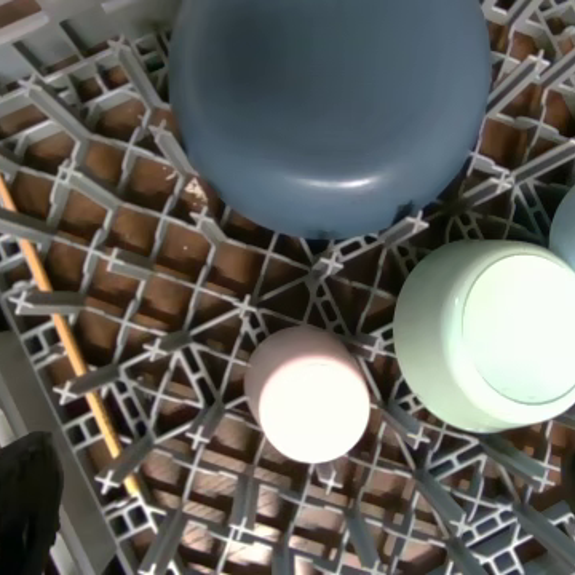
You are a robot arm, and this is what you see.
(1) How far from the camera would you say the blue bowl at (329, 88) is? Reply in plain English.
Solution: It's 28cm away.
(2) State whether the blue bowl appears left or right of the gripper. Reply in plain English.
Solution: That's right.
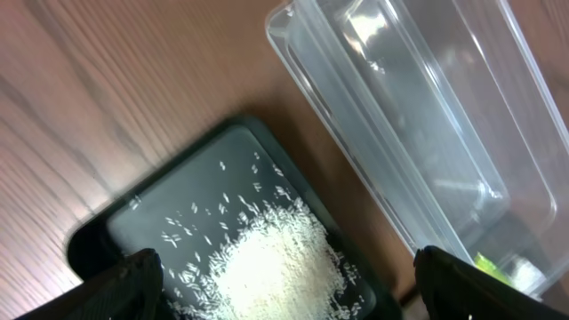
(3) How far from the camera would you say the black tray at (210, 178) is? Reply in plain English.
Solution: It's 27cm away.
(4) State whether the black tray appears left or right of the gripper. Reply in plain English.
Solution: That's left.
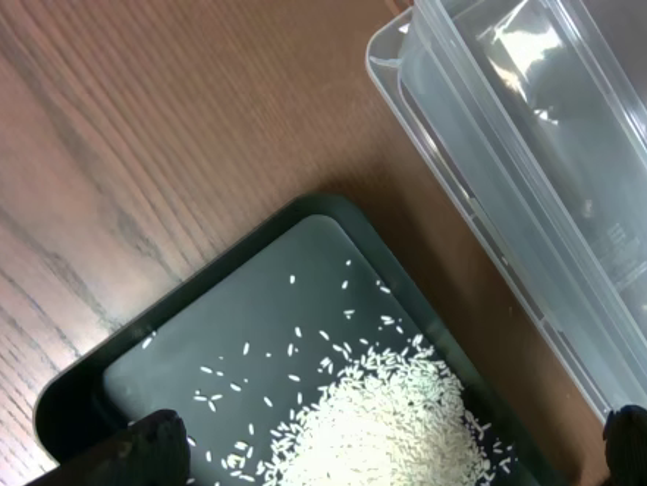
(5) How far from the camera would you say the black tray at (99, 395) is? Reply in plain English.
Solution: It's 26cm away.
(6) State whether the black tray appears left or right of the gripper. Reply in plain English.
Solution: That's left.
